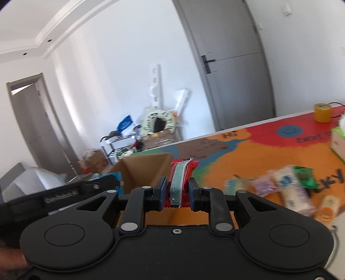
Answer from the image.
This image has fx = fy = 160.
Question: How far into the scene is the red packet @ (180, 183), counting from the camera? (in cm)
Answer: 12 centimetres

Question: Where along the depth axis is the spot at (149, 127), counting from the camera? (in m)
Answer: 1.79 metres

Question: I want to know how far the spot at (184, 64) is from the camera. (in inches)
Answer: 68 inches

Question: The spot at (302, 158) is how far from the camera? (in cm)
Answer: 31 centimetres

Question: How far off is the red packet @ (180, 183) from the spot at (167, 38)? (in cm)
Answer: 196 centimetres

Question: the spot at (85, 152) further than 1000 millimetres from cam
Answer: Yes

